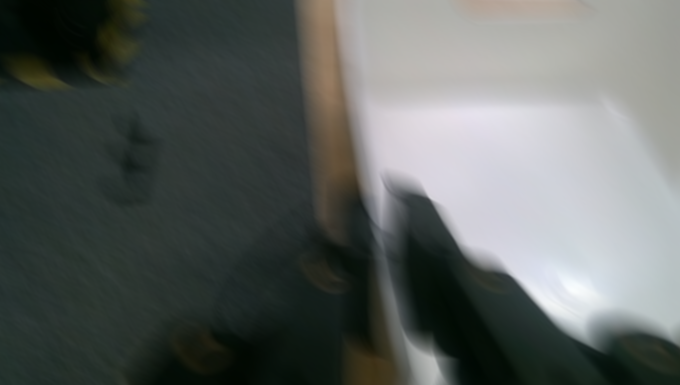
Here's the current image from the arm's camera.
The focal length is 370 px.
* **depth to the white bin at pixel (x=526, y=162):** 21.7 centimeters
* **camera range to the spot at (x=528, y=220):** 19.8 centimeters
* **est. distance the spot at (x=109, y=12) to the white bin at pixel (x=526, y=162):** 134.6 centimeters
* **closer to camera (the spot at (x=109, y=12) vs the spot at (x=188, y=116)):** The spot at (x=188, y=116)
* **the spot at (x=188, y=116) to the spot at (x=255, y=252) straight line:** 43.3 centimeters
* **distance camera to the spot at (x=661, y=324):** 17.1 centimeters
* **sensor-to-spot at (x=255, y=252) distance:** 81.5 centimeters
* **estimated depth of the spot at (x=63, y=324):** 72.3 centimeters
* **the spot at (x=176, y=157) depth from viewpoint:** 92.0 centimeters
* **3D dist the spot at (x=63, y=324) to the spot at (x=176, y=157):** 42.0 centimeters
